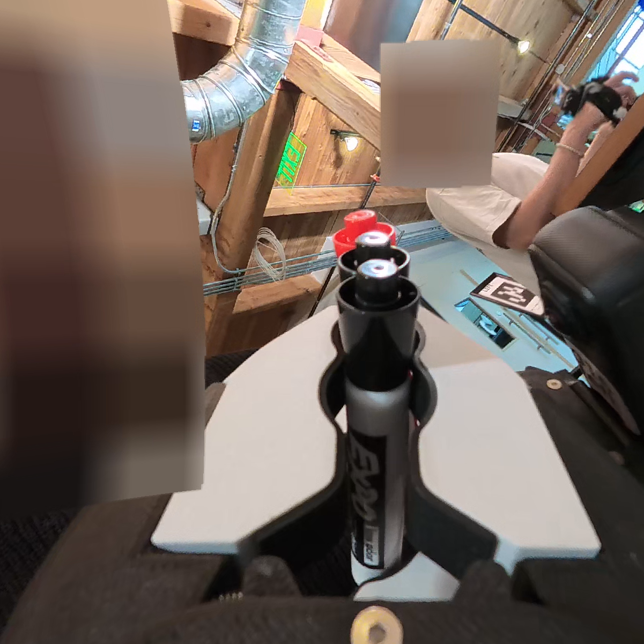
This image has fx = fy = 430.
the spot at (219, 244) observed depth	342.0 centimeters
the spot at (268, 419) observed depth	8.8 centimeters
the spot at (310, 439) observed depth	8.2 centimeters
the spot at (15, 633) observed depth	5.8 centimeters
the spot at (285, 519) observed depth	6.7 centimeters
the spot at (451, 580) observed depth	13.0 centimeters
